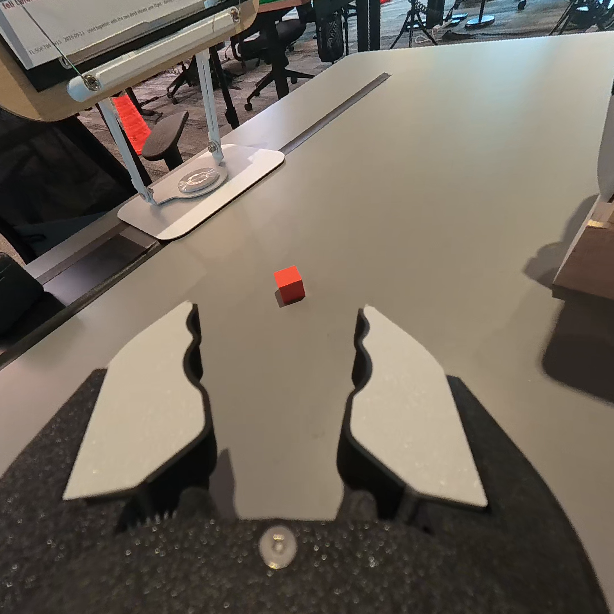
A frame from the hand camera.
The scene depth at the small red cube near (x=289, y=284) is 0.265 m.
The direct distance between the grey table near (x=434, y=157) and the small red cube near (x=289, y=284) works out to 0.261 m.
The scene depth at the printed sheet near (x=109, y=15) is 0.292 m.
Measured from the camera, the farther of the spot at pixel (x=330, y=289) and the grey table near (x=434, y=157) is the grey table near (x=434, y=157).
The spot at pixel (x=515, y=216) appears at a camera distance of 0.304 m.
